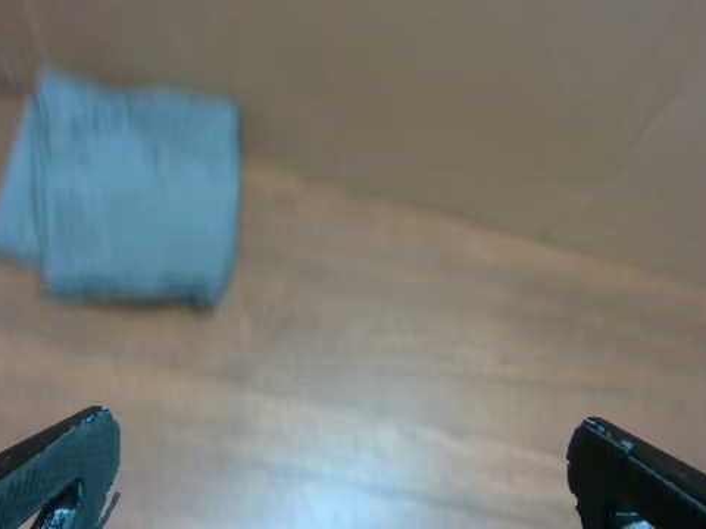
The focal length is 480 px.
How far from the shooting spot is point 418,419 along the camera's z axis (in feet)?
1.85

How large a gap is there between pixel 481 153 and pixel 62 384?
1.975ft

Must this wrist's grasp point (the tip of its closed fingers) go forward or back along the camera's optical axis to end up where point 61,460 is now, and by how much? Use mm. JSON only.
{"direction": "back", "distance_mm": 19}

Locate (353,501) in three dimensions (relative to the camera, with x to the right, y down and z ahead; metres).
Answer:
(0.001, 0.245, 0.491)

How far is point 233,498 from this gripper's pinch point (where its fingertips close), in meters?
0.43

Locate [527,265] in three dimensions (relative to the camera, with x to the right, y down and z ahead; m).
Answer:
(0.282, 0.001, 0.776)

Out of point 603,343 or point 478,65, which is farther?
point 603,343

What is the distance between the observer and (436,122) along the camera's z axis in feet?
2.17

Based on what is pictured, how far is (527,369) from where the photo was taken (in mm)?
648

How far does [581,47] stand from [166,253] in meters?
0.54

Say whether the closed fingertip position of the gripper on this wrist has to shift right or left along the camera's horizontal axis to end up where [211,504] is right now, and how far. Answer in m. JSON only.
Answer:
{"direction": "left", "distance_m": 0.135}

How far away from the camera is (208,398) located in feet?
1.70

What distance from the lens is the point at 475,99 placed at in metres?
0.63

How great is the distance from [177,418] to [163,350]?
81 millimetres

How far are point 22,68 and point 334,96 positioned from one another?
45.0cm

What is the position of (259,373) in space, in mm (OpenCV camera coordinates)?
(-108, 126, 549)

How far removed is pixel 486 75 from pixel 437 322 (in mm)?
327

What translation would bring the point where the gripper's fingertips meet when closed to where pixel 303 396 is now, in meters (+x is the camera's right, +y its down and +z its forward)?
(-0.054, 0.117, 0.452)

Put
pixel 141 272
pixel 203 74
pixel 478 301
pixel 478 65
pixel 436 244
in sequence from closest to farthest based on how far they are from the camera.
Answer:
pixel 141 272 → pixel 478 65 → pixel 203 74 → pixel 478 301 → pixel 436 244

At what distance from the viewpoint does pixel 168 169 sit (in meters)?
0.60

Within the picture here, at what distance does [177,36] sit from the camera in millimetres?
605

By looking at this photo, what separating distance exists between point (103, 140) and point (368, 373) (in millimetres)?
449

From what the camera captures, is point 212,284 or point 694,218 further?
point 694,218

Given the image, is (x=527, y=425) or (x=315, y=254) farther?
(x=315, y=254)

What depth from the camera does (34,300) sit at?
534 mm

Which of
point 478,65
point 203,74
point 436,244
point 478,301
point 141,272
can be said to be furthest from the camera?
point 436,244

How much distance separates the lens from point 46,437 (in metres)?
0.08
